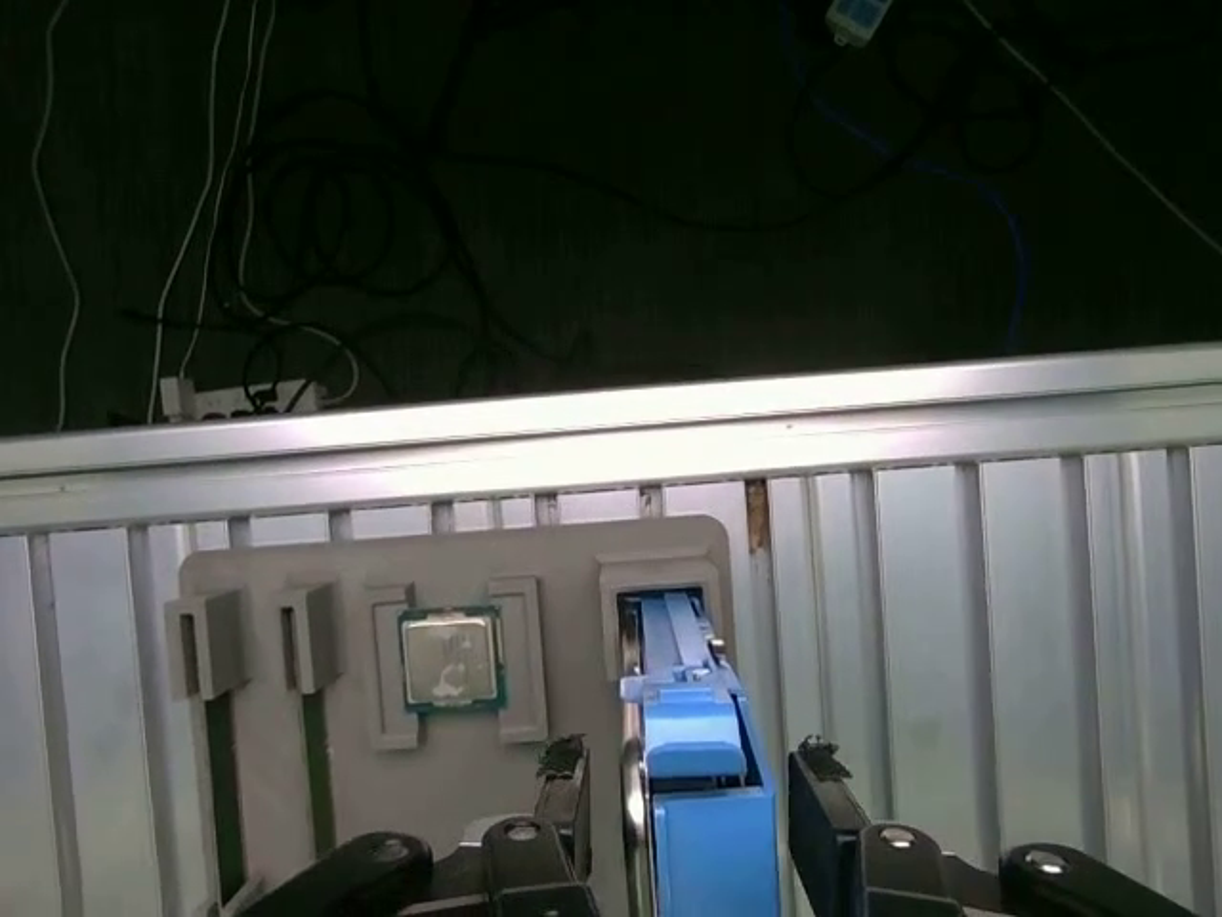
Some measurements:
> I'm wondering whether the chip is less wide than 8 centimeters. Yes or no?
Yes
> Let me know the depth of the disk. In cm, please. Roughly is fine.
Approx. 13 centimeters
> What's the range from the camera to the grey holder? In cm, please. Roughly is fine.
Approx. 28 centimeters
